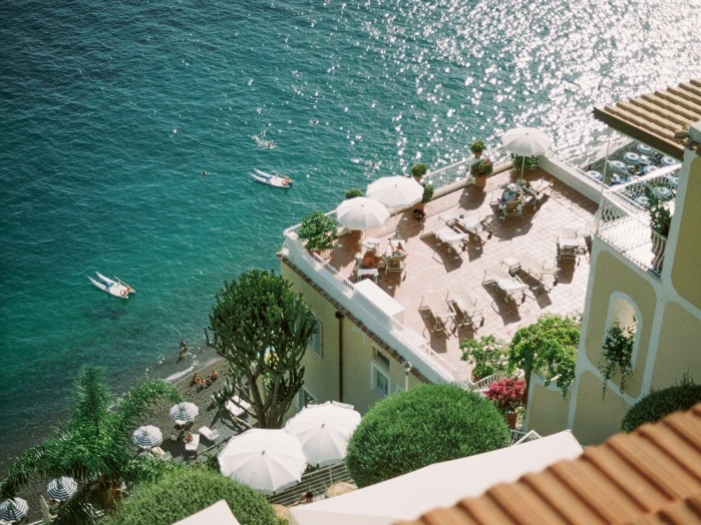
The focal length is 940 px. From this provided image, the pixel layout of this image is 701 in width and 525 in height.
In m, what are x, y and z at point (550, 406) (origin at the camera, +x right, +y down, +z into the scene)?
(5.45, 3.93, 25.68)

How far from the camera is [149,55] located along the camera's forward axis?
68.7m

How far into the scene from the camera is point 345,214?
32.3 metres

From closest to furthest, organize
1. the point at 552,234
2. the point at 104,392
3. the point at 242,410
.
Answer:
the point at 104,392
the point at 552,234
the point at 242,410

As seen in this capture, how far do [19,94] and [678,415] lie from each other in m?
64.5

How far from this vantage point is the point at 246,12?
239 ft

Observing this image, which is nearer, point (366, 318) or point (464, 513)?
point (464, 513)

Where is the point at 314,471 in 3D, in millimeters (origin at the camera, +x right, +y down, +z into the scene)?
(-1174, 6803, 30655)

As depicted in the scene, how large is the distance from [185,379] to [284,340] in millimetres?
17542

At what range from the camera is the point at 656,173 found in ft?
69.2

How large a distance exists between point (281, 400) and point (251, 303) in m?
4.53

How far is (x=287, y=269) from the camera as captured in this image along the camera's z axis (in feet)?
109

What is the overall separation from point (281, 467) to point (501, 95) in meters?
41.3

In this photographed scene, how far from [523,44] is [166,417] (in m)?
38.5

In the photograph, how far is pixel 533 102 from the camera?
63154 mm

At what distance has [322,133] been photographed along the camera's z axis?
203 feet

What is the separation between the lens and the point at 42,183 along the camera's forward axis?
5959cm

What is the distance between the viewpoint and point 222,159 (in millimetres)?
60904

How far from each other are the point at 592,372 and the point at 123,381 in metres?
30.8

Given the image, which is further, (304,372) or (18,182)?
(18,182)

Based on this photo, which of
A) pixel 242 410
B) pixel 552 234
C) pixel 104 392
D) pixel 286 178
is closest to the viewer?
pixel 104 392

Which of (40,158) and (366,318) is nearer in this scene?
(366,318)

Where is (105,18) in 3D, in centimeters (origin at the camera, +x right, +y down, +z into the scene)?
(-1876, -1872, 7239)
